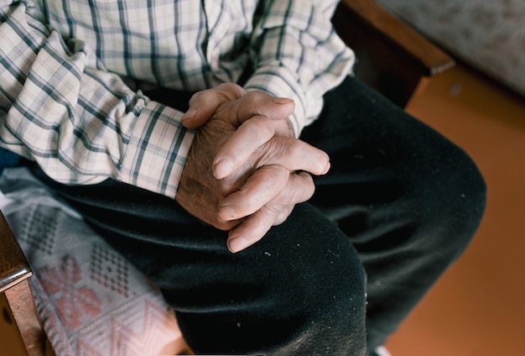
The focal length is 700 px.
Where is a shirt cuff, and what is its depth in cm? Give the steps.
Location: (157, 150)
Endpoints: (148, 190), (166, 107)
Size in the image = sqrt((166 - 148)^2 + (190 - 107)^2) = 85 px
Real size: about 9.5 cm
Distance = focal length * real size / size in the image = 700 * 9.5 / 85 = 78.2 cm
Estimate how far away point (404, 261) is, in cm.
96.0
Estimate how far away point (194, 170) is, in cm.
77.6
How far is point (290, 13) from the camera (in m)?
0.907
